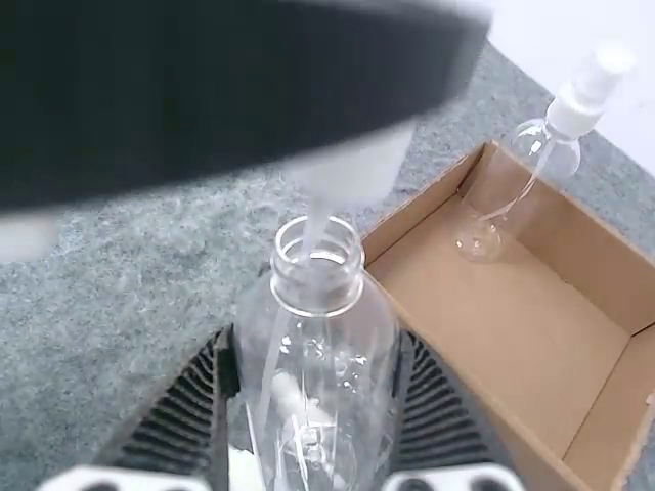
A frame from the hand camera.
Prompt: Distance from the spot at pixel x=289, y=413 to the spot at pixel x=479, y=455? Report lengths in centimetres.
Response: approximately 5.2 centimetres

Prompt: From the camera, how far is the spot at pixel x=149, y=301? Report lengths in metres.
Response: approximately 0.302 metres

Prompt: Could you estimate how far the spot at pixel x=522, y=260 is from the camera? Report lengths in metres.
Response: approximately 0.406 metres

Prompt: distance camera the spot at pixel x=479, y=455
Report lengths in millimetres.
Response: approximately 83 millimetres

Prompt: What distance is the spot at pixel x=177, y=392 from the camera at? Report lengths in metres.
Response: approximately 0.103 metres

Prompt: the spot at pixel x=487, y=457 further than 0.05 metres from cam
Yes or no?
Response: yes

